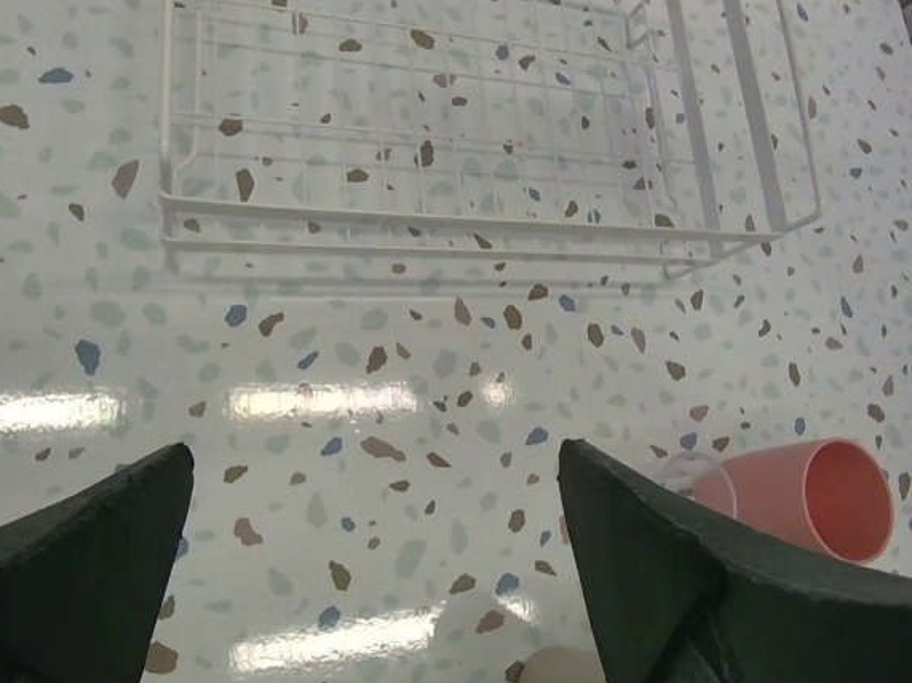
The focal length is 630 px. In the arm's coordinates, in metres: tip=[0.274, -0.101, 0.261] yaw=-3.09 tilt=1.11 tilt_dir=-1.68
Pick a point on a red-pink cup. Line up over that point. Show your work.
Red-pink cup: at (850, 509)
Spot straight below the gripper: (271, 482)
Offset right in the picture ≈ 0.378 m
Offset up in the picture ≈ -0.020 m
Picture right, in the arm's axes = (cos(yaw), sin(yaw)) = (cos(-3.09), sin(-3.09)) = (-0.999, -0.052)
Picture up, in the arm's axes = (-sin(yaw), cos(yaw)) = (0.052, -0.999)
Move = offset right × picture right + offset up × picture up = 0.378 × (-0.999, -0.052) + (-0.020) × (0.052, -0.999) = (-0.379, 0.000) m
Target = tip + move = (0.274, -0.101) + (-0.379, 0.000) = (-0.105, -0.101) m
Length of the move = √((-0.379)² + 0.000²) = 0.379 m
Lined up already (within 0.02 m)? 0.379 ≥ 0.02, so no
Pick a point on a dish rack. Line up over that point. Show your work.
Dish rack: at (395, 110)
Spot straight below the gripper: (271, 482)
Offset right in the picture ≈ 0.077 m
Offset up in the picture ≈ 0.274 m
Picture right, in the arm's axes = (cos(yaw), sin(yaw)) = (cos(-3.09), sin(-3.09)) = (-0.999, -0.052)
Picture up, in the arm's axes = (-sin(yaw), cos(yaw)) = (0.052, -0.999)
Move = offset right × picture right + offset up × picture up = 0.077 × (-0.999, -0.052) + 0.274 × (0.052, -0.999) = (-0.063, -0.278) m
Target = tip + move = (0.274, -0.101) + (-0.063, -0.278) = (0.211, -0.379) m
Length of the move = √((-0.063)² + (-0.278)²) = 0.285 m
Lined up already (within 0.02 m)? 0.285 ≥ 0.02, so no
